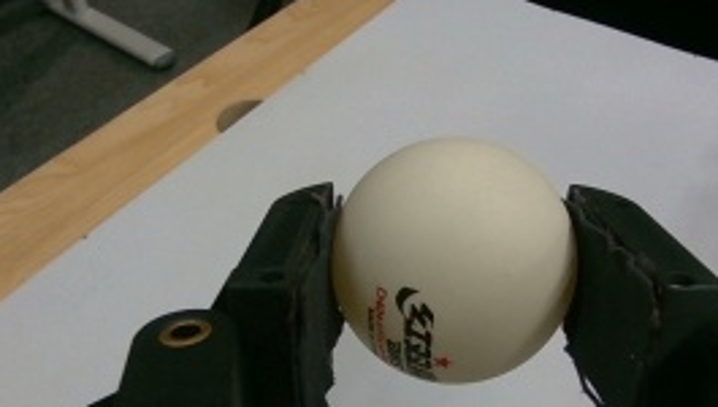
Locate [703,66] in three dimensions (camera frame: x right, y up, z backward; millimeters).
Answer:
(280, 111, -462)

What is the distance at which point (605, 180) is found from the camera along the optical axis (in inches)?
14.86

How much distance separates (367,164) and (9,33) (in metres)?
1.702

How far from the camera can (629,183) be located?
37.4cm

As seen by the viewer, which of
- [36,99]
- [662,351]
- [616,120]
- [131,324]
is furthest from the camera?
[36,99]

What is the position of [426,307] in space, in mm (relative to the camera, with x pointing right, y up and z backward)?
(10, -15, -82)

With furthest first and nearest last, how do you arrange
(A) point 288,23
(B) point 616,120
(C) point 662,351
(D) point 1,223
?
1. (A) point 288,23
2. (B) point 616,120
3. (D) point 1,223
4. (C) point 662,351

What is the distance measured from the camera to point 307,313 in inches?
3.12

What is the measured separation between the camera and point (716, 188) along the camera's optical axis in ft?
1.215

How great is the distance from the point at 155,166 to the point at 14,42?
1.550m

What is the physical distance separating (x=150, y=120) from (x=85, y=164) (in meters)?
0.058

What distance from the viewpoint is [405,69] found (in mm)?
465

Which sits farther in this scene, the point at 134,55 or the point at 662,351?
the point at 134,55

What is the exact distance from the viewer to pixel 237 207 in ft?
1.194

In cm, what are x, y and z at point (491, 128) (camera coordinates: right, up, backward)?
(9.4, 5.3, -41.3)

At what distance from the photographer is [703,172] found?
38.1 centimetres

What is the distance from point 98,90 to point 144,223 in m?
1.316

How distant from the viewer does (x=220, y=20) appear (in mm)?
1752

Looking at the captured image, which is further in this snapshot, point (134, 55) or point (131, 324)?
point (134, 55)

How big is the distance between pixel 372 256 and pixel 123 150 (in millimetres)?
388

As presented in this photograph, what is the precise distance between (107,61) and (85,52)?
0.257 feet

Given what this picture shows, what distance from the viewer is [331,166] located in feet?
1.273

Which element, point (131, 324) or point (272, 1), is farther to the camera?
point (272, 1)
